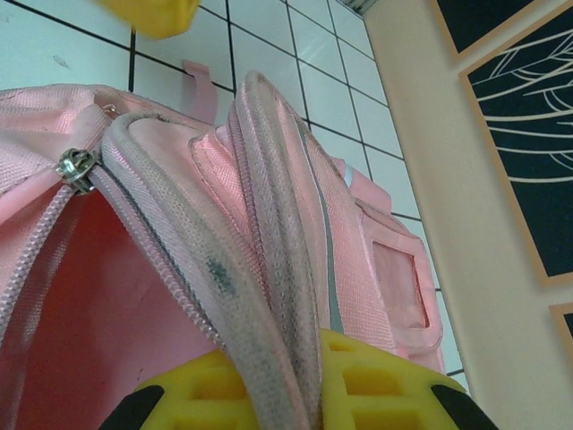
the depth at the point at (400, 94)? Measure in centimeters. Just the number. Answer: 60.1
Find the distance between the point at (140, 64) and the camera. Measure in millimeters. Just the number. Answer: 295
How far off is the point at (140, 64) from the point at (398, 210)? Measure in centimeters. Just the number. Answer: 34.9
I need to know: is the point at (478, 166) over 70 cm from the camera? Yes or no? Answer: no
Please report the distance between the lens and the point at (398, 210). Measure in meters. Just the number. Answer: 0.475
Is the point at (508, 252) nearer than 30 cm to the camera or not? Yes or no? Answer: no
